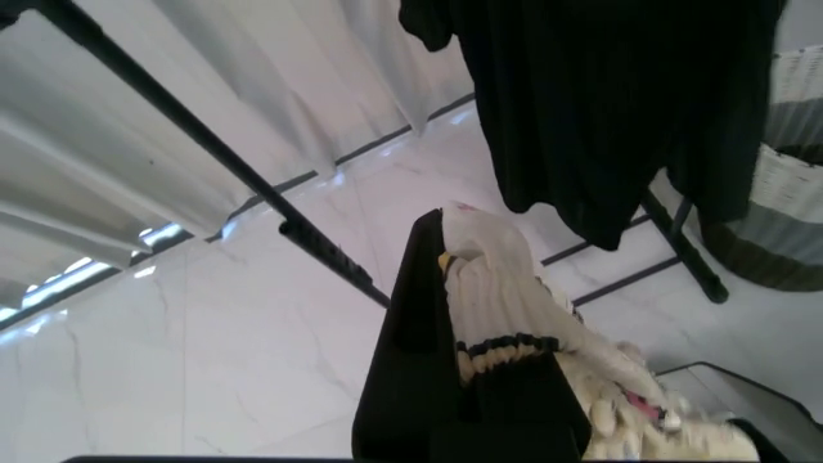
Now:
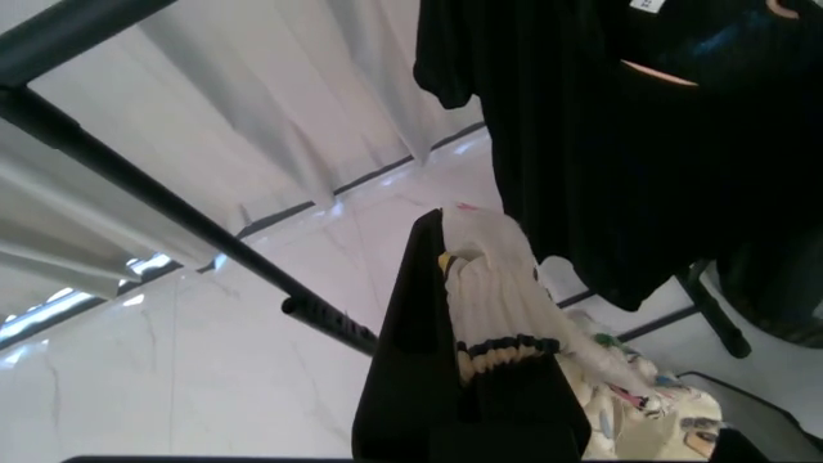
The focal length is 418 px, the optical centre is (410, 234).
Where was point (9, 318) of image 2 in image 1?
[30, 288]
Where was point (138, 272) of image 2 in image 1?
[149, 243]
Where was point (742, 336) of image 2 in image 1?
[720, 282]
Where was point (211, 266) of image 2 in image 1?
[219, 236]
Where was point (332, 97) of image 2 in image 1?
[331, 66]
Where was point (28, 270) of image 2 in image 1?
[48, 238]
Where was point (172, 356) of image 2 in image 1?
[184, 320]
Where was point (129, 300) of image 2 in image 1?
[141, 271]
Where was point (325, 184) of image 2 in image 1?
[327, 154]
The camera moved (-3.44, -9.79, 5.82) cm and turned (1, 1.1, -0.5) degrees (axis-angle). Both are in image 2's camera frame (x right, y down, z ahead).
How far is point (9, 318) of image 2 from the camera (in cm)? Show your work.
Same point in image 1: (30, 288)
Lens distortion: small
Corrected for the turn = (30, 288) rotated by (-1, -1.1, 0.5) degrees = (14, 293)
Disparity in y = 293 - 318 = -25 px
Pixels from centre = 293 - 234 = 59 px
Depth = (focal length × move down - pixels from centre × move ahead) / disparity = (418 × (-9.79) - 59 × 5.82) / (-25) = (-4092.22 - 343.38) / (-25) = -4435.6 / (-25) = 177.4 cm
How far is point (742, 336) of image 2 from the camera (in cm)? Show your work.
Same point in image 1: (720, 282)
Lens distortion: small
Corrected for the turn = (720, 282) rotated by (-1, -1.1, 0.5) degrees = (708, 291)
Disparity in y = 291 - 336 = -45 px
Pixels from centre = 291 - 234 = 57 px
Depth = (focal length × move down - pixels from centre × move ahead) / disparity = (418 × (-9.79) - 57 × 5.82) / (-45) = (-4092.22 - 331.74) / (-45) = -4423.96 / (-45) = 98.3 cm
